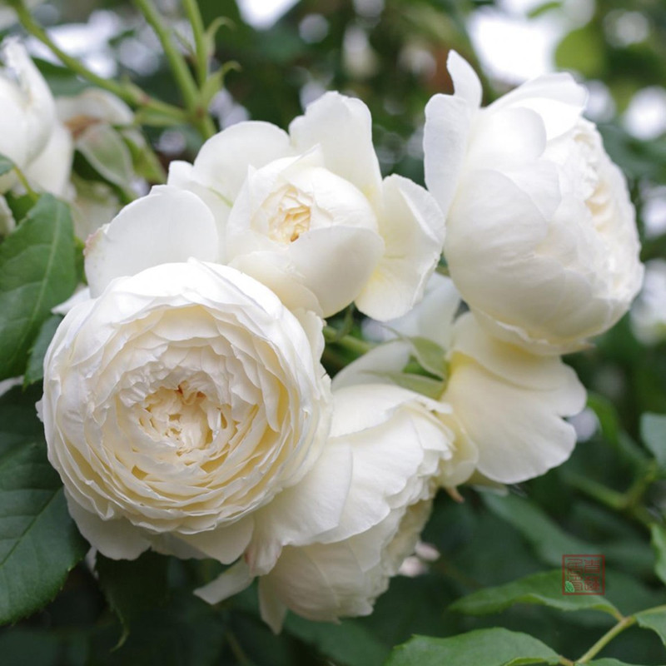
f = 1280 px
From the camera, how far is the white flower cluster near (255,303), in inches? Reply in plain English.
Close to 13.5 inches.

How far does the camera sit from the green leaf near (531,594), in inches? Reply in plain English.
15.8 inches or so.

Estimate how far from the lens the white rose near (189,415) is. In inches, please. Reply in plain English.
Depth: 14.1 inches.

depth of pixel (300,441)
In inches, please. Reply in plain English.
About 13.7 inches from the camera.

